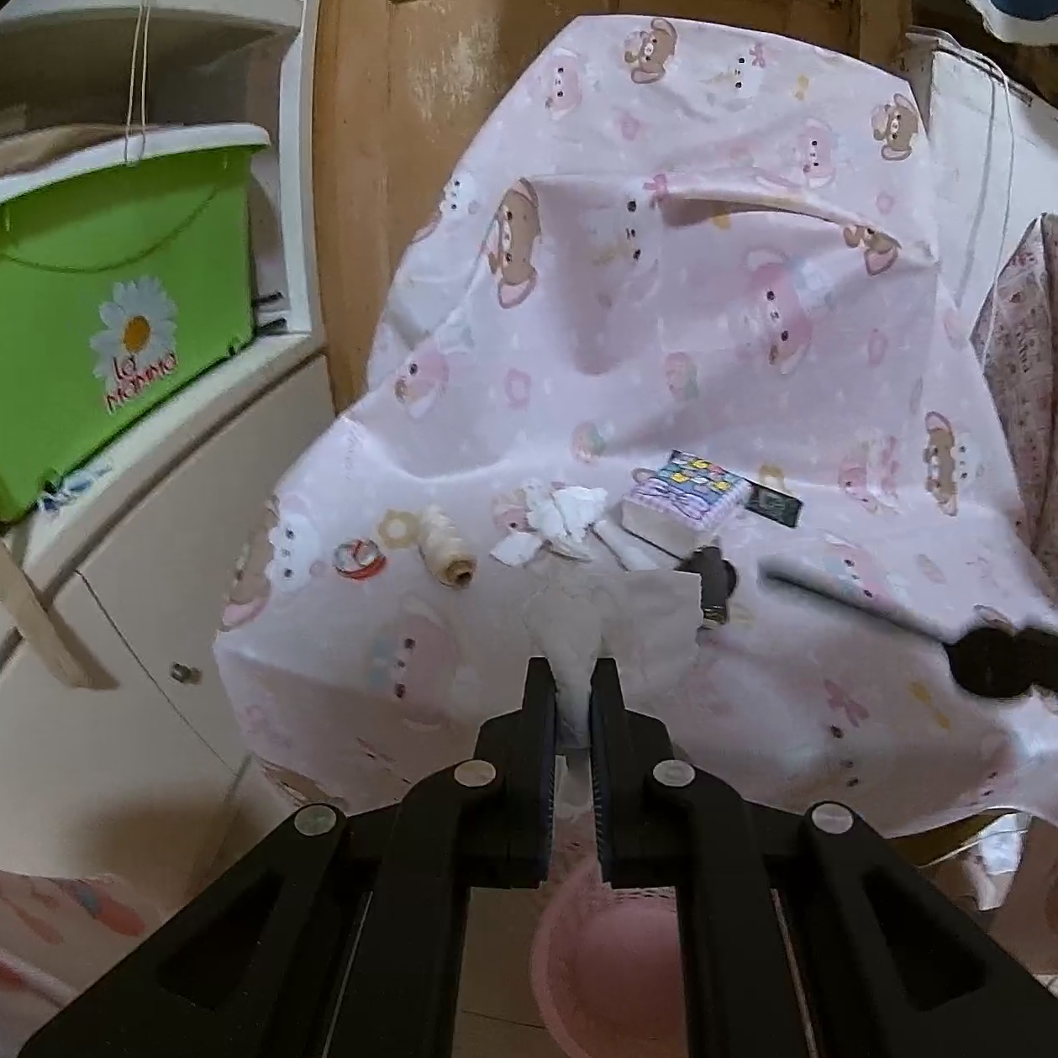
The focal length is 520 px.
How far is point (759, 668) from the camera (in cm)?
23.3
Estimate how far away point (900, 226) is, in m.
0.345
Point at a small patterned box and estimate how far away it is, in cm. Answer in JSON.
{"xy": [678, 507], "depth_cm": 28.3}
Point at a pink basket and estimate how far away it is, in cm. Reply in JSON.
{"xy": [636, 962], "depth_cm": 41.2}
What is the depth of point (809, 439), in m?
0.348
